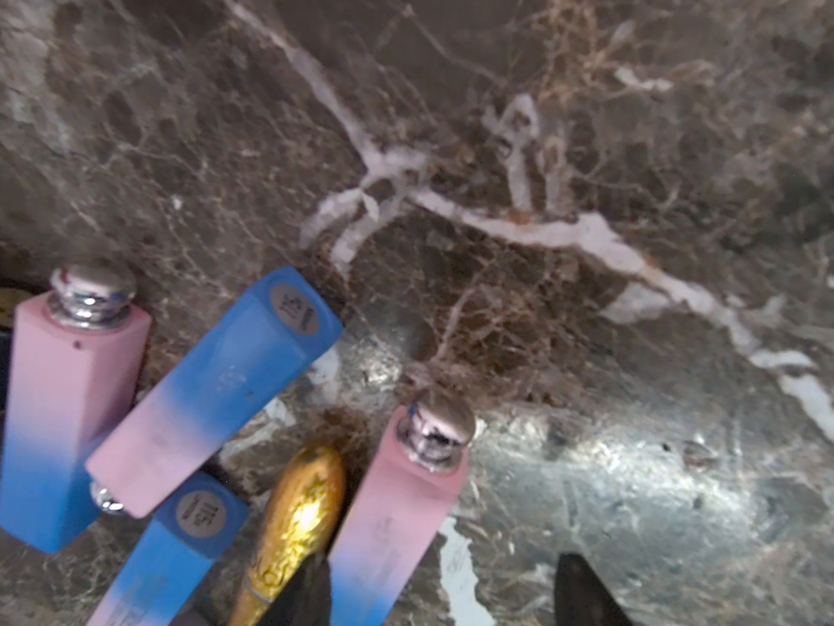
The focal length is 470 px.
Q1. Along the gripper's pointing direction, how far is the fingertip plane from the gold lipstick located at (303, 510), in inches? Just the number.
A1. 0.7

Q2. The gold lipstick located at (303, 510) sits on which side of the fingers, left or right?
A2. left

